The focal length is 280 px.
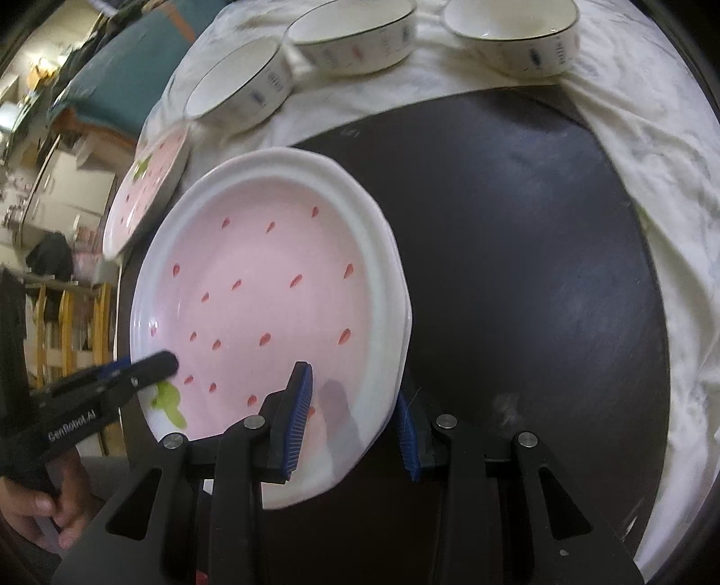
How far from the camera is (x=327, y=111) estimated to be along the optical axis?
180 millimetres

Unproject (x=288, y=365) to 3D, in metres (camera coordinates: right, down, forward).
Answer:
(-0.031, 0.034, 0.138)

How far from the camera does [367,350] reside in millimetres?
103

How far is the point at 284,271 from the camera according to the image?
14.6 centimetres

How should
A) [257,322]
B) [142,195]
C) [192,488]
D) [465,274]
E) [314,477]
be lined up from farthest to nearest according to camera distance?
1. [142,195]
2. [257,322]
3. [465,274]
4. [314,477]
5. [192,488]

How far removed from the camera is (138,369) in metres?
0.139

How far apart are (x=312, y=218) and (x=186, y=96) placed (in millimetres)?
400

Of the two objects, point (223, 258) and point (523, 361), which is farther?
point (223, 258)

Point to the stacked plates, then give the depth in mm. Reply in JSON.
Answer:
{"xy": [269, 288], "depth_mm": 149}

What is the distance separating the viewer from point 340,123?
0.173 meters

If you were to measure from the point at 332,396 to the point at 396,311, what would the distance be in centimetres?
5.3

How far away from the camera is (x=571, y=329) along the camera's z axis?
10.0cm

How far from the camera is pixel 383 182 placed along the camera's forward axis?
15.1cm

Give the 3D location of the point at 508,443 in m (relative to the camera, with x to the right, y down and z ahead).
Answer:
(0.050, 0.045, 0.068)

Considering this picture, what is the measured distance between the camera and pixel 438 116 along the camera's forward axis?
144mm

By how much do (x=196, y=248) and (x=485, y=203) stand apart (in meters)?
0.183

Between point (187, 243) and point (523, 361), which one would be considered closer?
point (523, 361)

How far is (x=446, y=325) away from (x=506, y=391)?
0.145 feet
